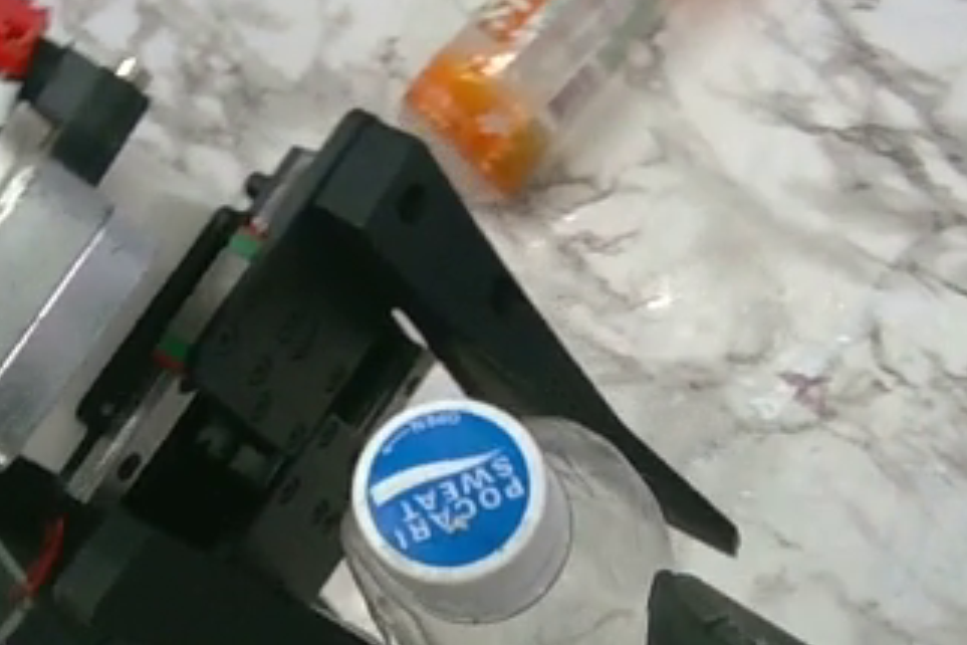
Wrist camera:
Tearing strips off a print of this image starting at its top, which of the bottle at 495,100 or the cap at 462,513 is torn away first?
the bottle
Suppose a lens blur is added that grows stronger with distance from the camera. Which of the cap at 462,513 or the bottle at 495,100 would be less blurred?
the cap
